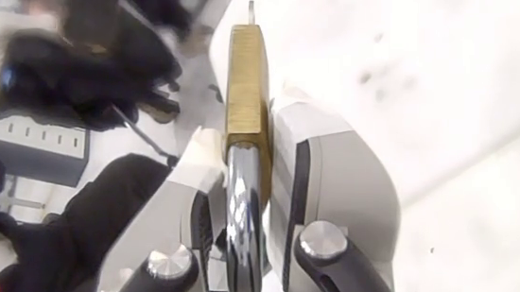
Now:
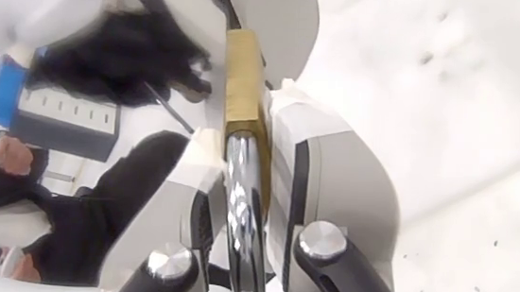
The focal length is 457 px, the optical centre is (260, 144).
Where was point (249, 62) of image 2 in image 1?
moved
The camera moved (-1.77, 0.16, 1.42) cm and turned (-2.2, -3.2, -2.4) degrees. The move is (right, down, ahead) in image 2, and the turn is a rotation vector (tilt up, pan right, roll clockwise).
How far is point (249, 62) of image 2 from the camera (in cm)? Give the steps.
Match in image 1: it moved, so can't triangulate
Estimated depth ≈ 12.9 cm
